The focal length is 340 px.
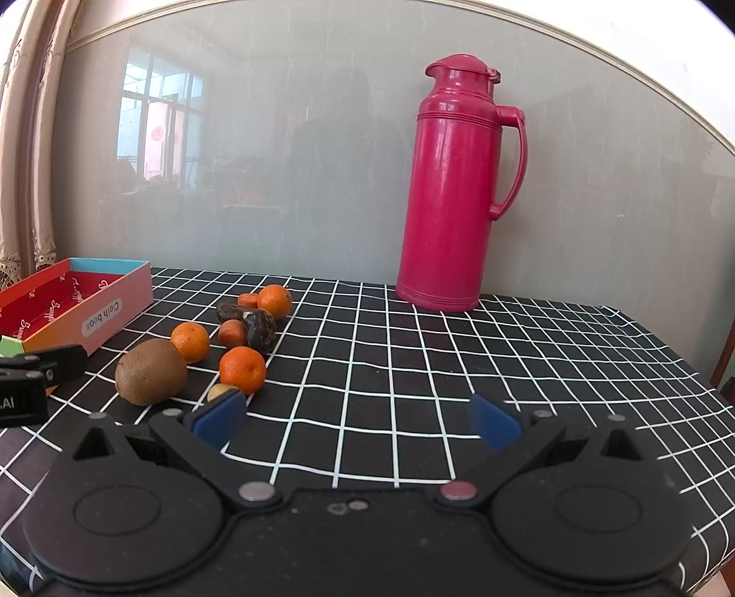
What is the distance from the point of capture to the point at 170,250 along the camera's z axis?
0.59 m

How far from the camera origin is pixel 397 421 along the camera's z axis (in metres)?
0.26

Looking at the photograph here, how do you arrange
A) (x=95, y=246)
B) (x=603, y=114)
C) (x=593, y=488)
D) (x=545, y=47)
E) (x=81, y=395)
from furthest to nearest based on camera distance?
1. (x=95, y=246)
2. (x=603, y=114)
3. (x=545, y=47)
4. (x=81, y=395)
5. (x=593, y=488)

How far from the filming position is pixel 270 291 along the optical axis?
0.39m

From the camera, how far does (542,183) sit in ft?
1.73

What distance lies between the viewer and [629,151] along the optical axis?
482 millimetres

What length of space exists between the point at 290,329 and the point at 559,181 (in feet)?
1.77

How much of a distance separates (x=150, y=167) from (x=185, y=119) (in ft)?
0.39

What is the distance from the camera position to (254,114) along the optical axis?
502mm

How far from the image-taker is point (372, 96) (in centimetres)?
49.0

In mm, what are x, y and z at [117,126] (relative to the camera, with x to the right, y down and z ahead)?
(-500, -383, 495)

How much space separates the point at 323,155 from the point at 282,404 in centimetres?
42.9

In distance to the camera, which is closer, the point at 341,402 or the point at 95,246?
the point at 341,402

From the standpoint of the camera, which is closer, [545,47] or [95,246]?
[545,47]

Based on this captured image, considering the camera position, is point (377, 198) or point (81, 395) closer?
point (81, 395)

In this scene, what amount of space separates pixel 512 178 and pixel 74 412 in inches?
26.64

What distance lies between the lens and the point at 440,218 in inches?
17.95

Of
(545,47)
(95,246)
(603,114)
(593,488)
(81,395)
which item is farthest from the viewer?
(95,246)

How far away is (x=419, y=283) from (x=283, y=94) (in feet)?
1.29

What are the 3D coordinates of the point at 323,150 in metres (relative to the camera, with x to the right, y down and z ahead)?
(-0.061, -0.271, 0.527)

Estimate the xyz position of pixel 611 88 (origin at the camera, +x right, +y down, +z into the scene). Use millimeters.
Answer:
(514, -456, 436)

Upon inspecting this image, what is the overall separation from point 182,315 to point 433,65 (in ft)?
1.64

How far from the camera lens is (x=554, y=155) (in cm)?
50.6
